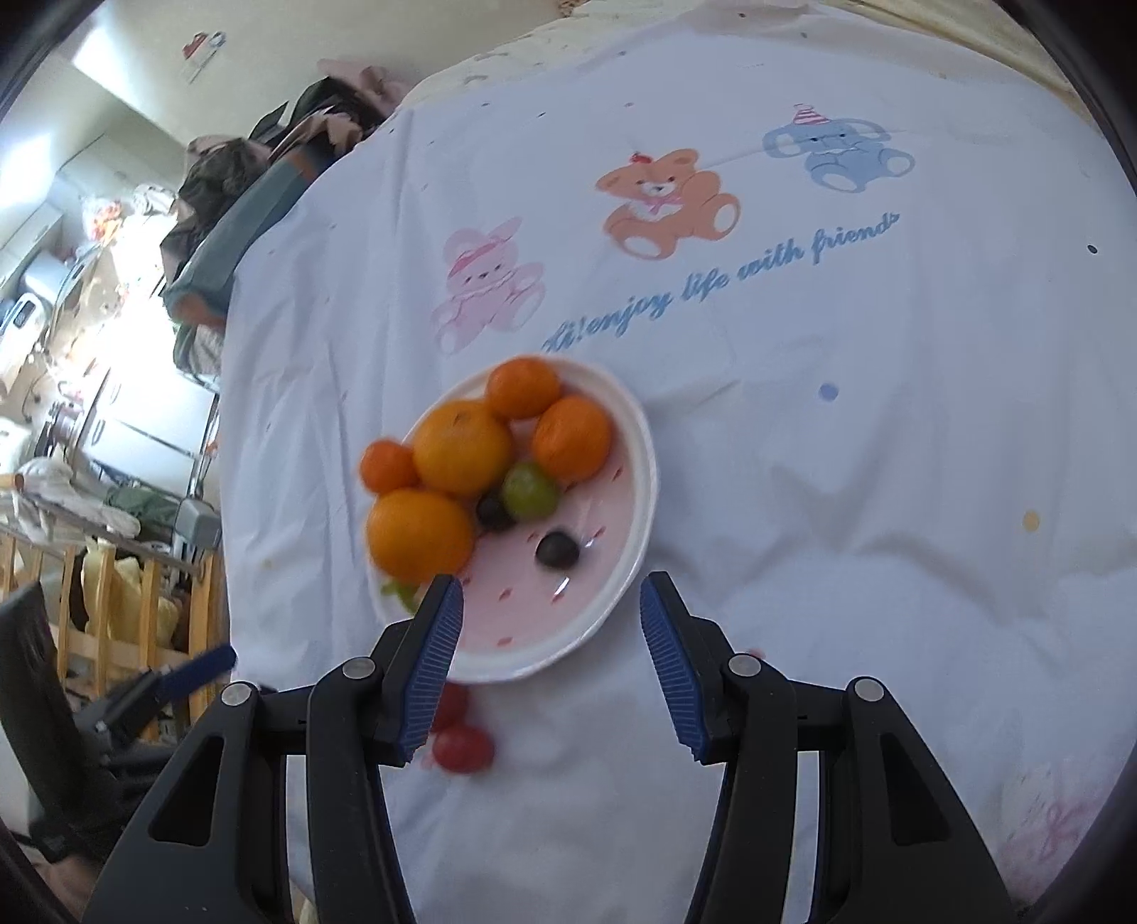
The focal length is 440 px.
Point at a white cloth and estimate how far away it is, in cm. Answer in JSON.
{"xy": [870, 412], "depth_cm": 17.1}
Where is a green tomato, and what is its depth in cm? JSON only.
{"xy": [531, 495], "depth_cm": 23.8}
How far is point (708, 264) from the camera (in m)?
0.247
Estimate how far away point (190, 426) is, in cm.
191.7
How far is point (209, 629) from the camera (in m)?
1.053
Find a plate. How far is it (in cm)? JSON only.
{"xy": [531, 614], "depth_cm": 22.9}
